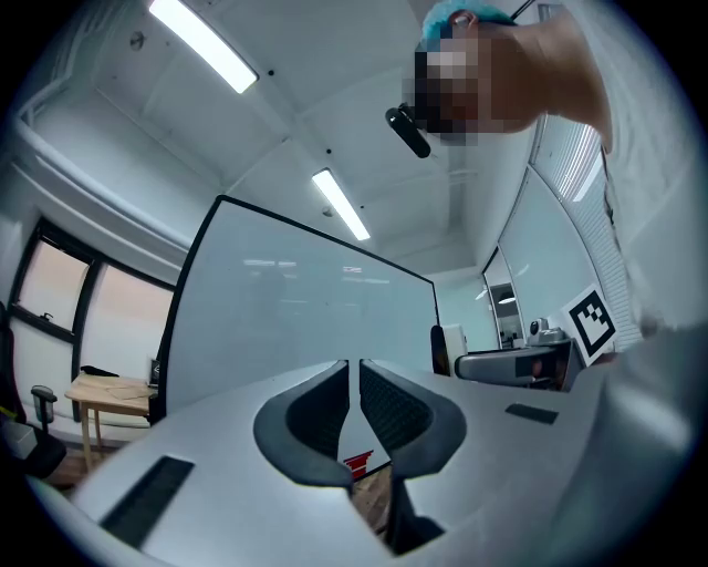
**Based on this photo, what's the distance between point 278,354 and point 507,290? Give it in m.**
3.196

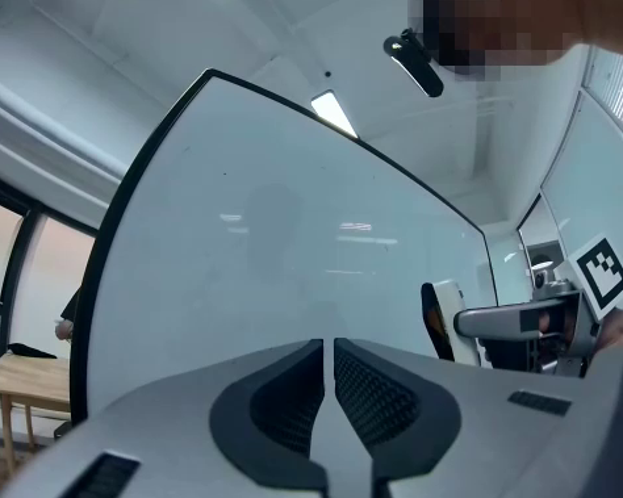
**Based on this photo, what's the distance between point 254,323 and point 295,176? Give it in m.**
0.226

